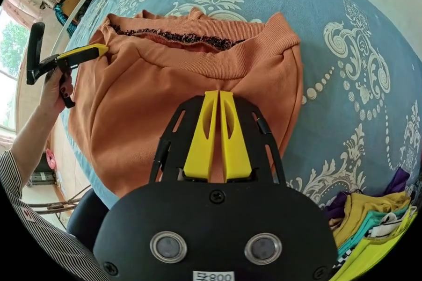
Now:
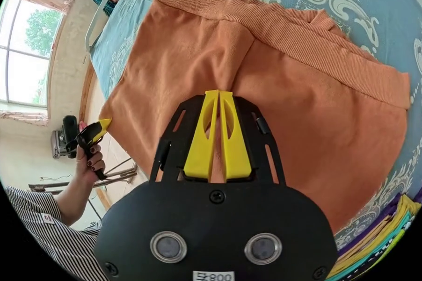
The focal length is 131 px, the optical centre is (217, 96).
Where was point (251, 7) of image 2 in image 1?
[136, 42]
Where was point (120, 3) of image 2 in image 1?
[77, 32]
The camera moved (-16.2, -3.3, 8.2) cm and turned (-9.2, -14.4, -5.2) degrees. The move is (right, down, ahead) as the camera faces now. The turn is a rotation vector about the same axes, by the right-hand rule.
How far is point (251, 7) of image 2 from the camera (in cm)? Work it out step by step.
Same point in image 1: (136, 42)
Lens distortion: too large to triangulate
Estimated depth ≈ 18.3 cm
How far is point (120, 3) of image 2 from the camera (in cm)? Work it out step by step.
Same point in image 1: (77, 32)
Lens distortion: too large to triangulate
Estimated depth ≈ 53.6 cm
